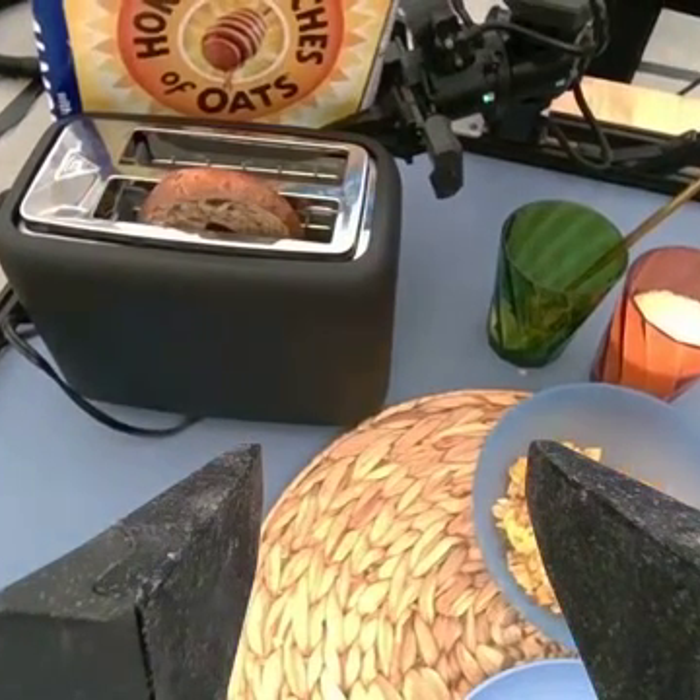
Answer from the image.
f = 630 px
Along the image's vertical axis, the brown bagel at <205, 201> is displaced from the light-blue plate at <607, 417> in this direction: up.
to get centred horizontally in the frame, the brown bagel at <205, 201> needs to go right.
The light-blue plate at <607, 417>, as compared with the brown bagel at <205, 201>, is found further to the right in the image.
